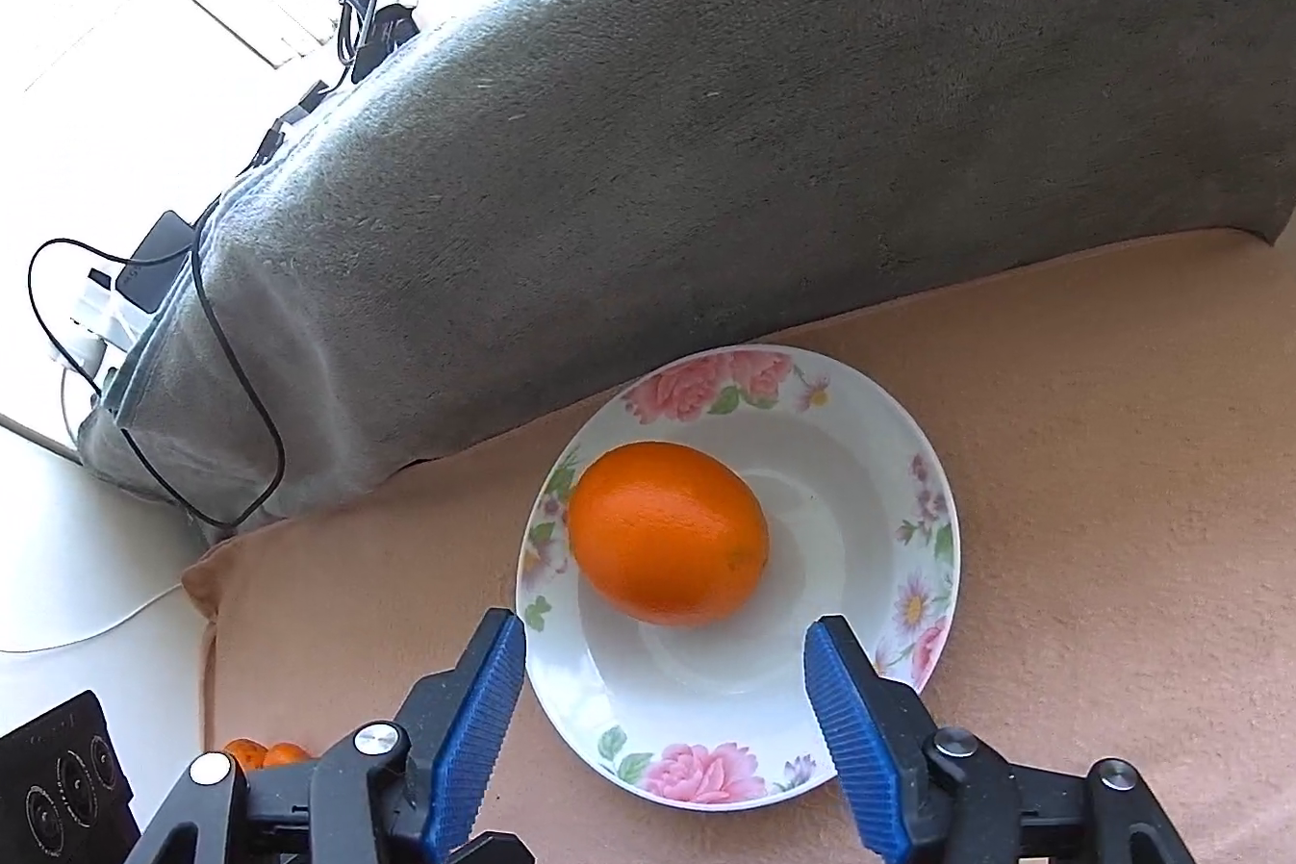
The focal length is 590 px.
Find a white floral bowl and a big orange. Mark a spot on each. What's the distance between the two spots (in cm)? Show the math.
White floral bowl: pixel (690, 719), depth: about 21.3 cm
Big orange: pixel (668, 532), depth: about 19.1 cm
Offset across the image: about 7.5 cm
Depth offset = 21.3 - 19.1 = 2.2 cm
Straight-line distance = sqrt(offset across the image^2 + depth offset^2) = sqrt(7.5^2 + 2.2^2) = 7.8 cm
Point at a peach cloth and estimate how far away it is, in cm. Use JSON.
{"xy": [1112, 371], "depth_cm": 18.2}
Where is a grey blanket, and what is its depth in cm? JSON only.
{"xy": [824, 89], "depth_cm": 13.8}
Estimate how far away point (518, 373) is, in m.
0.253
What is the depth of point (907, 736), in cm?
7.4
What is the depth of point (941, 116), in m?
0.143
